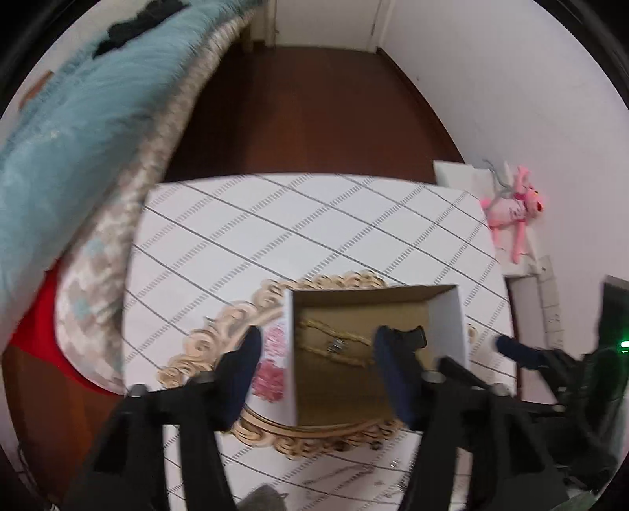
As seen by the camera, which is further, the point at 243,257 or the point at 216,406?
the point at 243,257

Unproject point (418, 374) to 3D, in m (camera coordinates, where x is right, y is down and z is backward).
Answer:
(0.040, 0.042, -0.081)

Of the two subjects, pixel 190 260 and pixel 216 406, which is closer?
pixel 216 406

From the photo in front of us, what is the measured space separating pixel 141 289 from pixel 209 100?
1.268 meters

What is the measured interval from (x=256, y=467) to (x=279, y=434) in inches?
2.20

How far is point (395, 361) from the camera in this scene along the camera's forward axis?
0.301 ft

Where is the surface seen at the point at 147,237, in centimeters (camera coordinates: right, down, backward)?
(-23.4, -4.1, -27.4)

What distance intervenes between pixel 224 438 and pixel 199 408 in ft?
0.721

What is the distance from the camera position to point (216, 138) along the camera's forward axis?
2.977 ft

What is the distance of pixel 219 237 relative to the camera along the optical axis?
28.5cm

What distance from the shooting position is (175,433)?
7.87 inches

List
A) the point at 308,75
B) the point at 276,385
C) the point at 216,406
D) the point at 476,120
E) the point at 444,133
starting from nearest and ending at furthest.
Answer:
the point at 216,406 → the point at 276,385 → the point at 476,120 → the point at 444,133 → the point at 308,75

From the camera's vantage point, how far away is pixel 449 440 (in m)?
0.047

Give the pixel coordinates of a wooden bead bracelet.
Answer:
[334, 346]

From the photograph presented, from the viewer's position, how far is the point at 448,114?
3.029ft

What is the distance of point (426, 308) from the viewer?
0.916 ft

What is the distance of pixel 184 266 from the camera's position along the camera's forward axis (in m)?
0.268

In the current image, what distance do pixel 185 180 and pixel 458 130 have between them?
1.260 meters

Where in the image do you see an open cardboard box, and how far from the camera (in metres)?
[452,318], 0.226 metres

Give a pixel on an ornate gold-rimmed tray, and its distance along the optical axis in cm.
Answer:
[220,338], 24.7 cm
